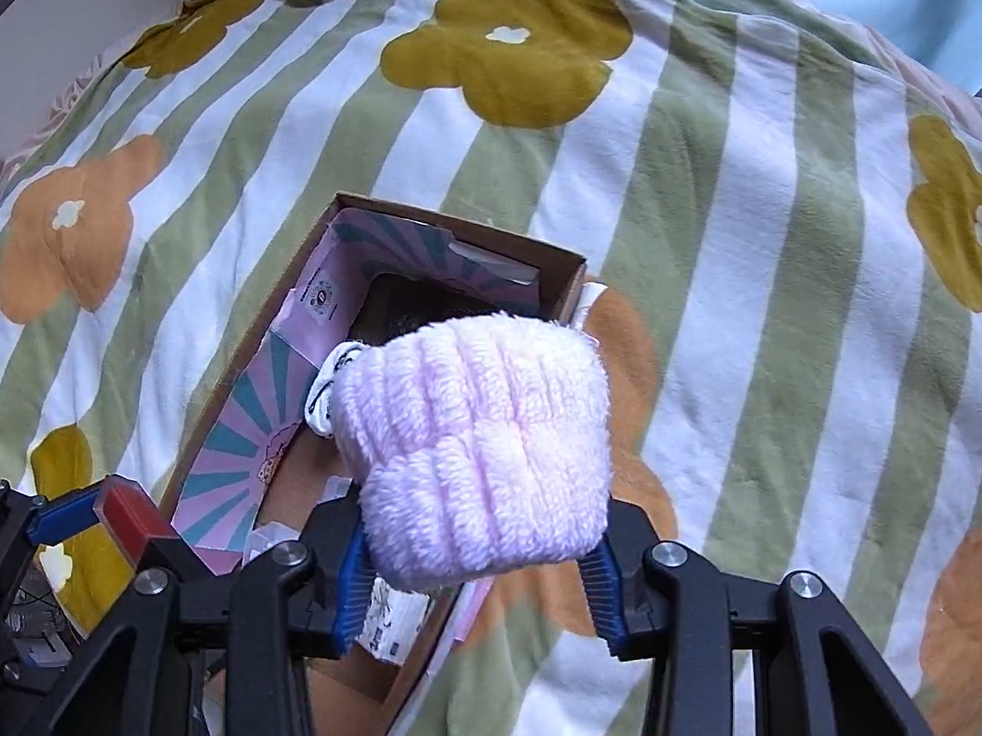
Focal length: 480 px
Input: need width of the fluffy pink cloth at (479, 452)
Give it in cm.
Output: Around 5 centimeters.
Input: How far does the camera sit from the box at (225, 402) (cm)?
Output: Around 25 centimeters.
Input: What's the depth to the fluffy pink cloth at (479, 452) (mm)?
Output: Around 86 millimeters.
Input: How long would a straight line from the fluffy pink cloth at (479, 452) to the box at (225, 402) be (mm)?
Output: Around 224 millimeters.
